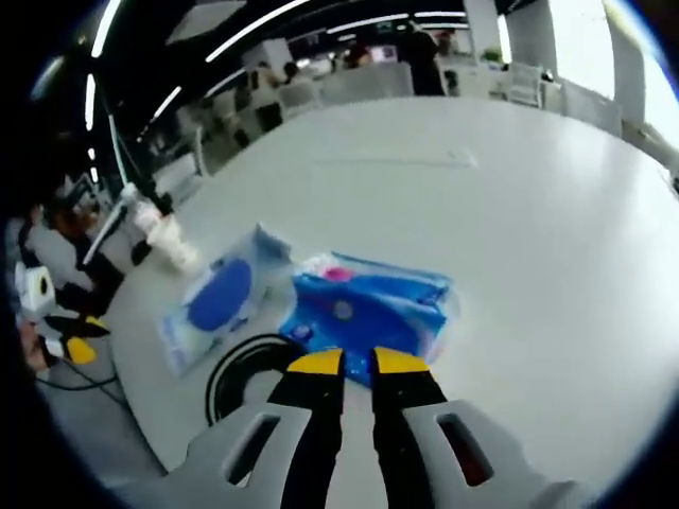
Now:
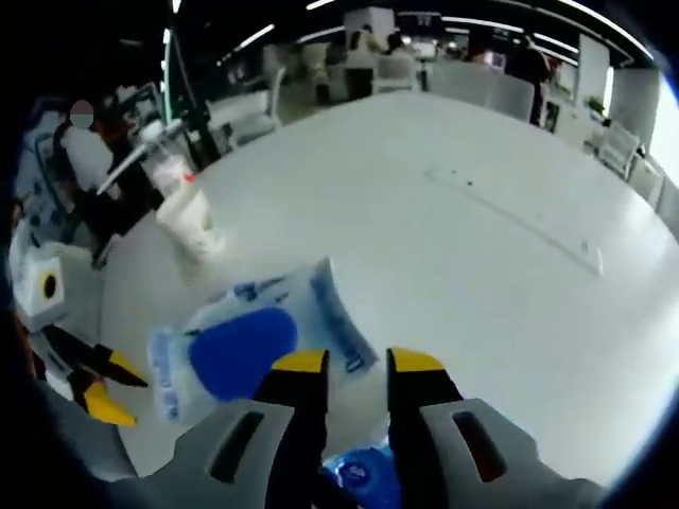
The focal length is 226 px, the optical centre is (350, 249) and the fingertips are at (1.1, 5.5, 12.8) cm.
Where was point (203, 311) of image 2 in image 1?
[190, 289]
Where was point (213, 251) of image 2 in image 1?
[190, 259]
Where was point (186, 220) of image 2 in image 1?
[167, 236]
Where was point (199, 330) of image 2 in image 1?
[191, 300]
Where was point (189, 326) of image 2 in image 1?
[183, 302]
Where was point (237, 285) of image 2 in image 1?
[210, 264]
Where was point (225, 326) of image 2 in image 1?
[208, 285]
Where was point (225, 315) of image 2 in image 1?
[206, 281]
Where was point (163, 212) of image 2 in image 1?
[150, 240]
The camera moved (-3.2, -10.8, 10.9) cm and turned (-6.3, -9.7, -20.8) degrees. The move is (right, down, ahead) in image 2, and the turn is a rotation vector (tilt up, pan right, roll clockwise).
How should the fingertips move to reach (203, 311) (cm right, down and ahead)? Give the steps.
Match in image 1: (190, 289)
Lens distortion: too large to triangulate
Depth by eye ≈ 18.0 cm
Right of the camera ≈ -14.4 cm
Down from the camera ≈ 6.1 cm
From the fingertips = (right, down, depth) − fingertips = (-14.4, 6.1, 18.0) − (1.1, 5.5, 12.8) = (-15.5, 0.6, 5.2) cm
If I closed now, would that point be between the fingertips? no
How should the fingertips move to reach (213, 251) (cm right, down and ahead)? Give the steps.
Match in image 1: (190, 259)
Lens distortion: too large to triangulate
Depth by eye ≈ 23.4 cm
Right of the camera ≈ -16.3 cm
Down from the camera ≈ 0.3 cm
From the fingertips = (right, down, depth) − fingertips = (-16.3, 0.3, 23.4) − (1.1, 5.5, 12.8) = (-17.4, -5.2, 10.6) cm
If I closed now, would that point be between the fingertips? no
